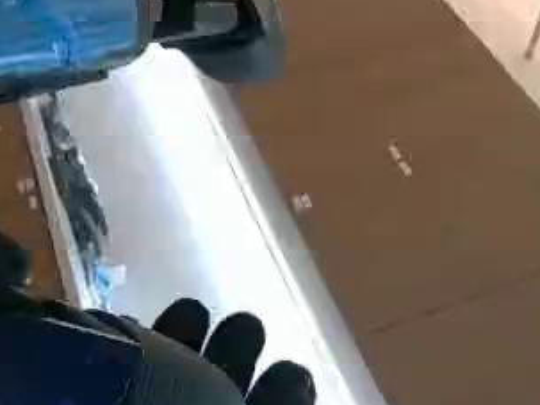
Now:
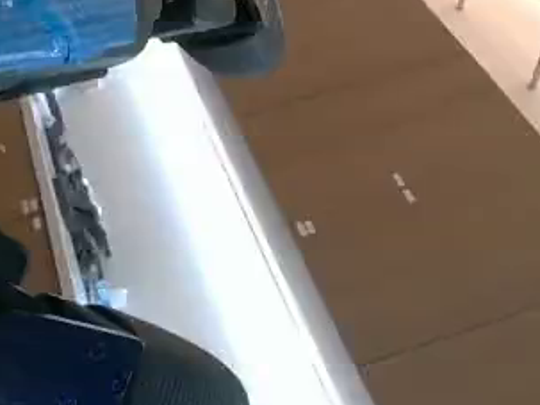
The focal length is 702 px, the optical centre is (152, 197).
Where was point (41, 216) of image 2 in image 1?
[38, 196]
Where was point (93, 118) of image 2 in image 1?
[89, 97]
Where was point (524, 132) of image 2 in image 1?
[521, 103]
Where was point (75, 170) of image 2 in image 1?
[71, 148]
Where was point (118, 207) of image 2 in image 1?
[115, 183]
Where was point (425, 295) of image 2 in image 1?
[422, 267]
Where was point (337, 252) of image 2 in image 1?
[335, 226]
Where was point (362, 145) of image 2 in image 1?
[359, 118]
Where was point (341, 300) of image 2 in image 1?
[339, 274]
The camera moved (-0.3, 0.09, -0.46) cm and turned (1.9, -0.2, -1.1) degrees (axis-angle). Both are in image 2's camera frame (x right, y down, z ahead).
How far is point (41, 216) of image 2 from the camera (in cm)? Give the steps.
Same point in image 1: (38, 196)
Lens distortion: small
Without the rotation = (38, 196) rotated by (-1.9, 0.2, 1.1) degrees = (40, 217)
Disparity in x = 40 - 41 = -1 px, too small to triangulate
Depth: about 239.8 cm
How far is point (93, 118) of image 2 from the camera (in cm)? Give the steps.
Same point in image 1: (89, 97)
Lens distortion: small
Without the rotation = (89, 97) rotated by (-1.9, 0.2, 1.1) degrees = (93, 120)
Disparity in y = 120 - 118 = 2 px, too small to triangulate
Depth: about 319.9 cm
